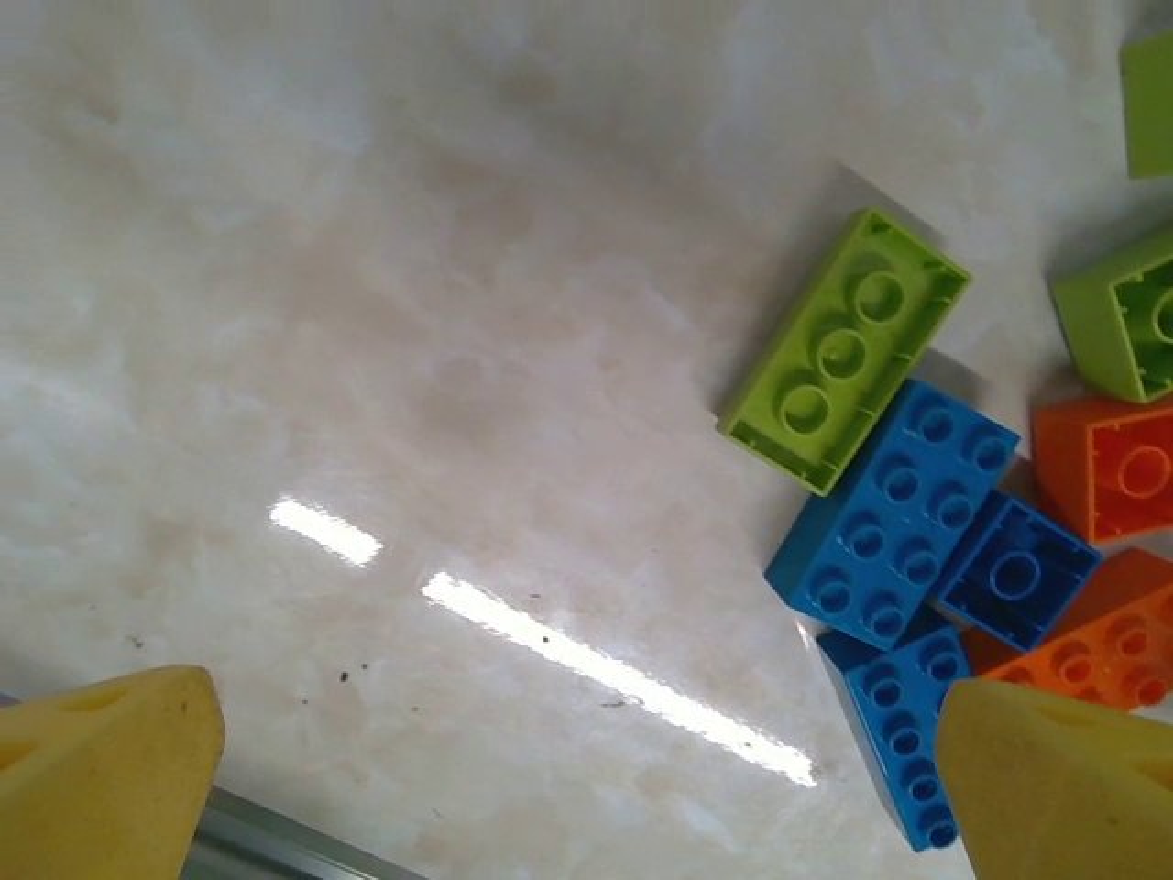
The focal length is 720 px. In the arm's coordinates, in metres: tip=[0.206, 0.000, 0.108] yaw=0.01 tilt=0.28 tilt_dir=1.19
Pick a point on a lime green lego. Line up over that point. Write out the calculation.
Lime green lego: at (1139, 63)
Where the gripper would land: (539, 501)
Gap right in the picture: about 0.144 m
Gap up in the picture: about 0.110 m
Picture right, in the arm's axes = (cos(yaw), sin(yaw)) = (cos(0.01), sin(0.01)) = (1.000, 0.010)
Picture up, in the arm's axes = (-sin(yaw), cos(yaw)) = (-0.010, 1.000)
Move = gap right * picture right + gap up * picture up = 0.144 * (1.000, 0.010) + 0.110 * (-0.010, 1.000) = (0.143, 0.111) m
New position = tip + move = (0.206, 0.000) + (0.143, 0.111) = (0.349, 0.111) m
Length of the move = sqrt(0.143^2 + 0.111^2) = 0.181 m
Lined up to begin with (within 0.02 m)? 0.181 >= 0.02, so no
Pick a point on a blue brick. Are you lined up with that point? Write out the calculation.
Blue brick: at (862, 558)
Where the gripper would land: (539, 501)
Gap right in the picture: about 0.077 m
Gap up in the picture: about -0.009 m
Picture right, in the arm's axes = (cos(yaw), sin(yaw)) = (cos(0.01), sin(0.01)) = (1.000, 0.010)
Picture up, in the arm's axes = (-sin(yaw), cos(yaw)) = (-0.010, 1.000)
Move = gap right * picture right + gap up * picture up = 0.077 * (1.000, 0.010) + (-0.009) * (-0.010, 1.000) = (0.077, -0.008) m
New position = tip + move = (0.206, 0.000) + (0.077, -0.008) = (0.283, -0.008) m
Length of the move = sqrt(0.077^2 + (-0.008)^2) = 0.077 m
Lined up (within 0.02 m)? 0.077 >= 0.02, so no
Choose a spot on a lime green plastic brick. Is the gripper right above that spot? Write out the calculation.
Lime green plastic brick: at (829, 374)
Where the gripper would land: (539, 501)
Gap right in the picture: about 0.071 m
Gap up in the picture: about 0.034 m
Picture right, in the arm's axes = (cos(yaw), sin(yaw)) = (cos(0.01), sin(0.01)) = (1.000, 0.010)
Picture up, in the arm's axes = (-sin(yaw), cos(yaw)) = (-0.010, 1.000)
Move = gap right * picture right + gap up * picture up = 0.071 * (1.000, 0.010) + 0.034 * (-0.010, 1.000) = (0.071, 0.035) m
New position = tip + move = (0.206, 0.000) + (0.071, 0.035) = (0.277, 0.035) m
Length of the move = sqrt(0.071^2 + 0.035^2) = 0.079 m
Lined up (within 0.02 m)? 0.079 >= 0.02, so no
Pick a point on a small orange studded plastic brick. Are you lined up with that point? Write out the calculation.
Small orange studded plastic brick: at (1106, 655)
Where the gripper would land: (539, 501)
Gap right in the picture: about 0.150 m
Gap up in the picture: about -0.039 m
Picture right, in the arm's axes = (cos(yaw), sin(yaw)) = (cos(0.01), sin(0.01)) = (1.000, 0.010)
Picture up, in the arm's axes = (-sin(yaw), cos(yaw)) = (-0.010, 1.000)
Move = gap right * picture right + gap up * picture up = 0.150 * (1.000, 0.010) + (-0.039) * (-0.010, 1.000) = (0.150, -0.037) m
New position = tip + move = (0.206, 0.000) + (0.150, -0.037) = (0.356, -0.037) m
Length of the move = sqrt(0.150^2 + (-0.037)^2) = 0.154 m
Lined up (within 0.02 m)? 0.154 >= 0.02, so no
